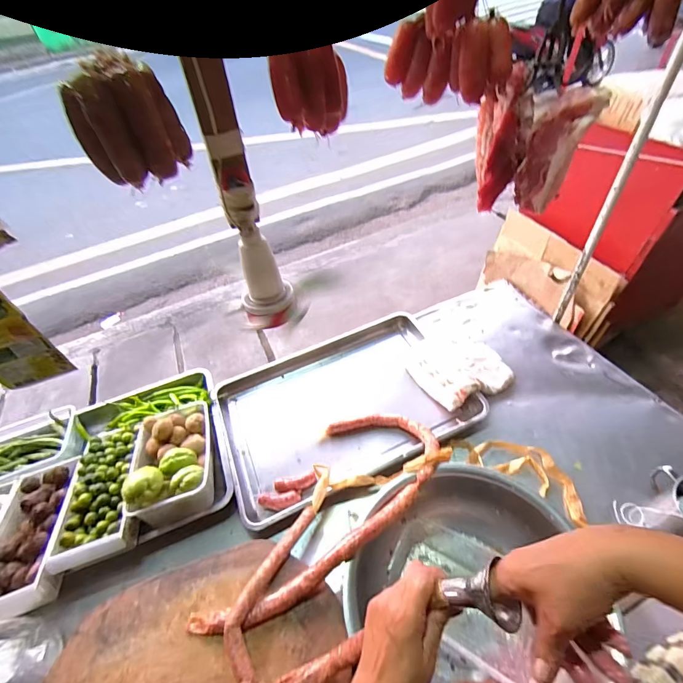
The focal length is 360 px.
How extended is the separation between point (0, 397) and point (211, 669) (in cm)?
238.6

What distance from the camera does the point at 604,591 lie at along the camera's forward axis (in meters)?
0.26

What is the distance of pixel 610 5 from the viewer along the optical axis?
18.98 inches

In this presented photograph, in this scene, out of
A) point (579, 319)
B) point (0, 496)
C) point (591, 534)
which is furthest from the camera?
point (579, 319)

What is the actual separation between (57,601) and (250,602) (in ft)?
1.18

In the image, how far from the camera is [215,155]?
0.41 metres

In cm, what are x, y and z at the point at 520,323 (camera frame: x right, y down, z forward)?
(49.8, -5.1, 99.8)

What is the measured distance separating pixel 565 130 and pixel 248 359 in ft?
6.08

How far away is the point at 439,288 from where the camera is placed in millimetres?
2153

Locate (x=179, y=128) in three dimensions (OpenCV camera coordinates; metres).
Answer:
(-0.161, -0.211, 0.356)

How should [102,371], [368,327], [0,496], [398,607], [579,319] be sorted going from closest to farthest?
[398,607] → [0,496] → [368,327] → [579,319] → [102,371]

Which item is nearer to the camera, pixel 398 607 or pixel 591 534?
pixel 591 534

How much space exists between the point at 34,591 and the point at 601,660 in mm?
769

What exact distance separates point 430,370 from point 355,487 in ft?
1.09

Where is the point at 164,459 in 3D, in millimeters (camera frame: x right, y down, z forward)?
(-344, 230, 696)

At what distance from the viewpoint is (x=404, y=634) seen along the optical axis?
12.88 inches

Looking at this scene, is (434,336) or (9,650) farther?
(434,336)

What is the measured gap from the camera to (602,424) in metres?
0.79

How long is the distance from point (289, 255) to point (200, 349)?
113.1cm

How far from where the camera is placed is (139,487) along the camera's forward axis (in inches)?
24.57

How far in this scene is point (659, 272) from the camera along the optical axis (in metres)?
1.50

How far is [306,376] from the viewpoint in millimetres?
976

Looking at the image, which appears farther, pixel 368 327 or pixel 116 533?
pixel 368 327
